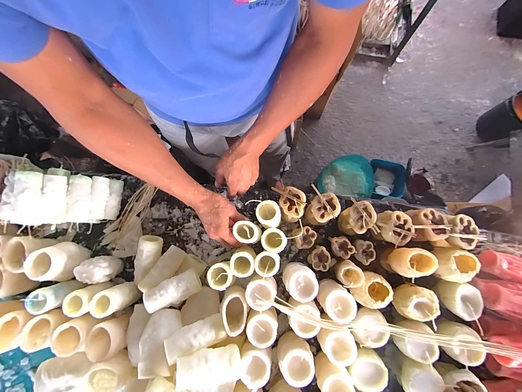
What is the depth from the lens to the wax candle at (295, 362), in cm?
45.8
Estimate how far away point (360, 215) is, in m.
0.50
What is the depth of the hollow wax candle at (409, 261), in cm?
48.3
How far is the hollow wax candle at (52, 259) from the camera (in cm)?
52.1
